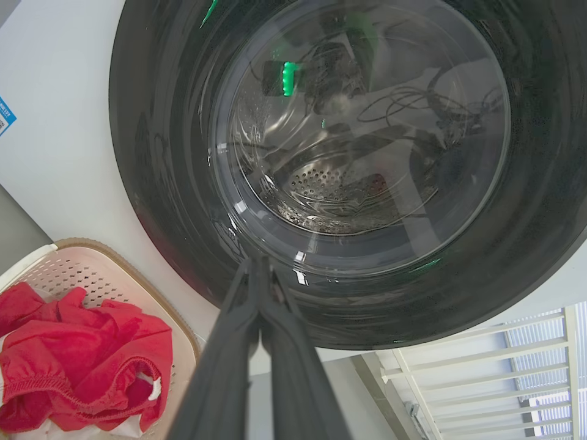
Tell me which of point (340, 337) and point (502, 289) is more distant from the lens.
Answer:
Point (340, 337).
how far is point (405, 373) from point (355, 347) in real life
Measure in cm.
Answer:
About 130.8 centimeters.
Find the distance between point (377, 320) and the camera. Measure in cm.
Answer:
About 35.9 centimeters.
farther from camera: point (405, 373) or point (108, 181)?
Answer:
Point (405, 373).
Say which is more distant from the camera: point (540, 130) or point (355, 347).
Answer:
Point (355, 347).
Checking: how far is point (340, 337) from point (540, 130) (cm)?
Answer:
About 28.8 centimeters.
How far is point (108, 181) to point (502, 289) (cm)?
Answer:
About 44.5 centimeters.
